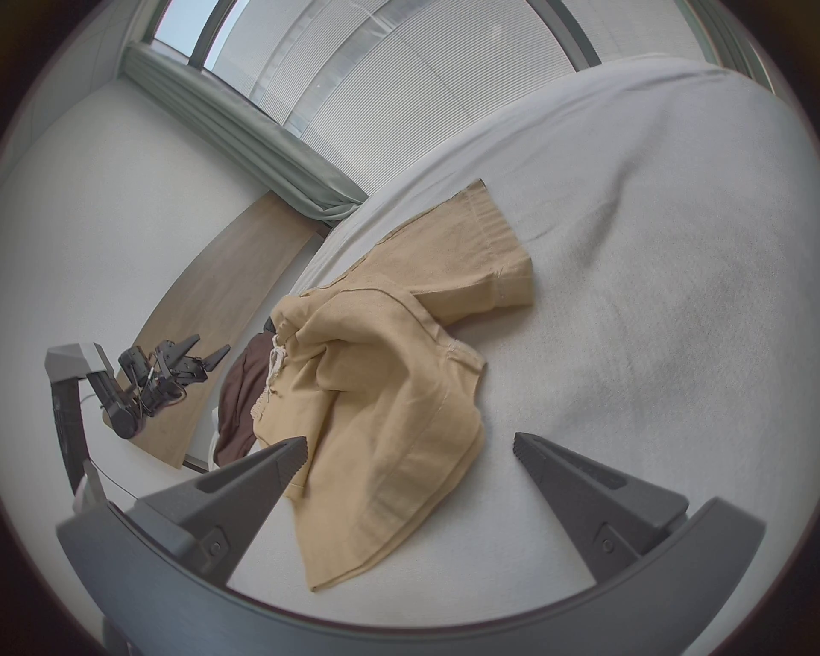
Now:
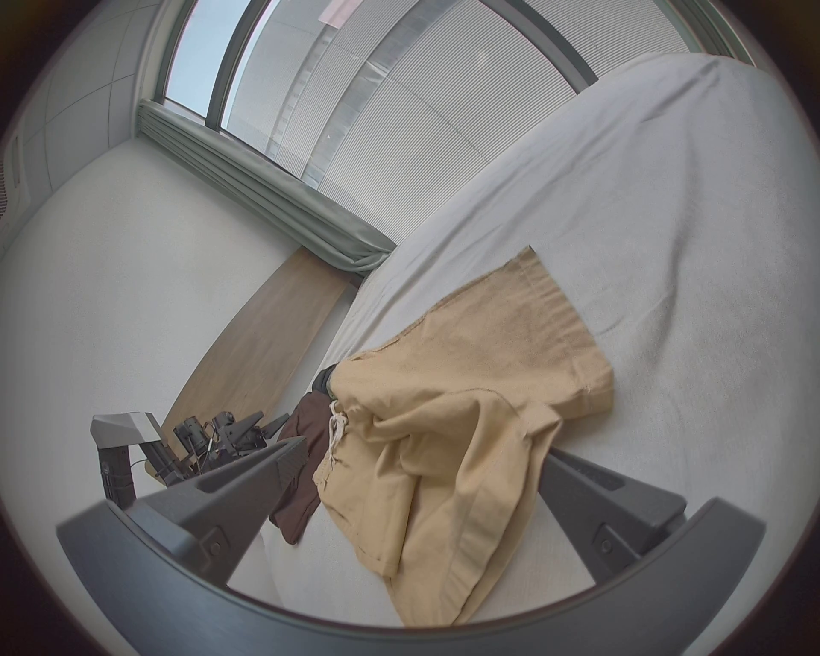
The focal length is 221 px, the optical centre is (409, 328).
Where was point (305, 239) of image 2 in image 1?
[275, 183]
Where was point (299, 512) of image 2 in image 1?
[237, 448]
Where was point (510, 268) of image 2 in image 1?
[457, 199]
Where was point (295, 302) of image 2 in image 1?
[258, 247]
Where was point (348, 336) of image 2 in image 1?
[307, 281]
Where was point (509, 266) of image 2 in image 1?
[457, 197]
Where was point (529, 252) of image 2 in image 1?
[478, 183]
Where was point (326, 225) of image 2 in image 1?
[297, 170]
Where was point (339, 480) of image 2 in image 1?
[272, 411]
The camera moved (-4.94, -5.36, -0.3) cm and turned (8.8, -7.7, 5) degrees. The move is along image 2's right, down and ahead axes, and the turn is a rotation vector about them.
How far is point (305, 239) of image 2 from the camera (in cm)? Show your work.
Match in image 1: (275, 183)
Lens distortion: too large to triangulate
Estimated depth ≈ 120.8 cm
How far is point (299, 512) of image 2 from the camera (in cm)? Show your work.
Match in image 1: (237, 448)
Lens distortion: too large to triangulate
Estimated depth ≈ 31.8 cm
